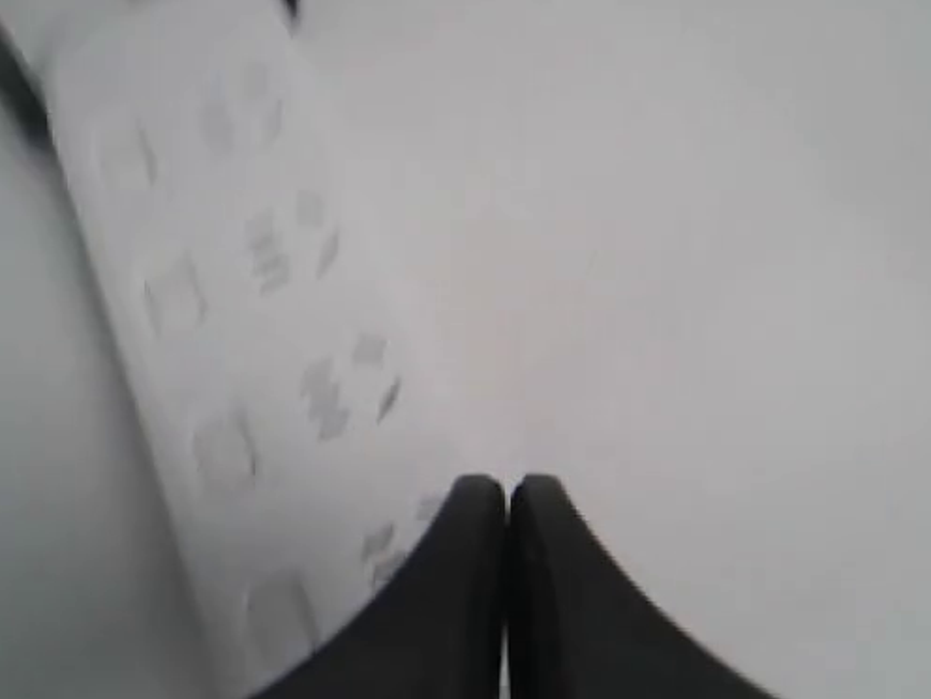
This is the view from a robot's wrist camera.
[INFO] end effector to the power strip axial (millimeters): 111
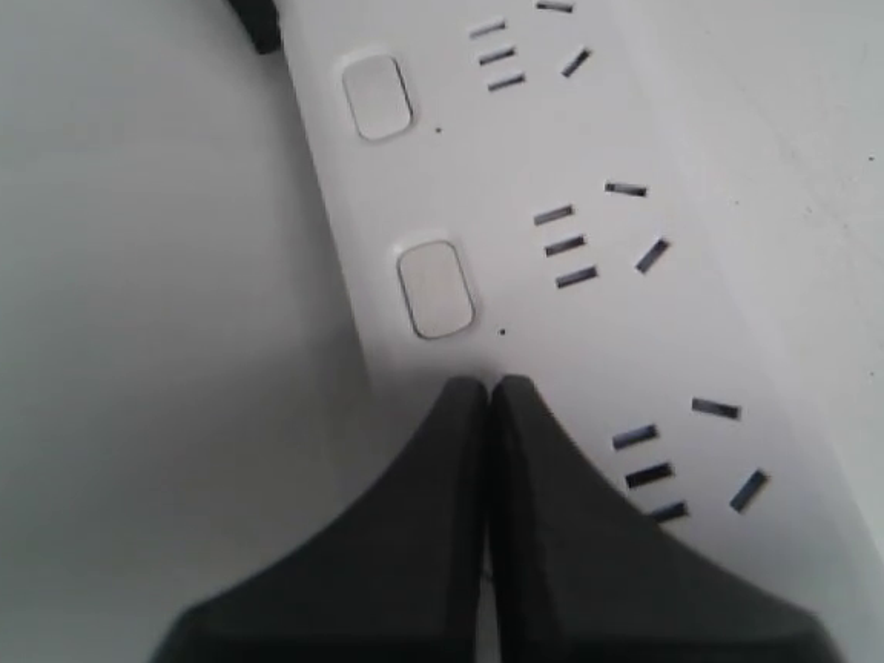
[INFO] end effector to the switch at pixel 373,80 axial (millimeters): 47
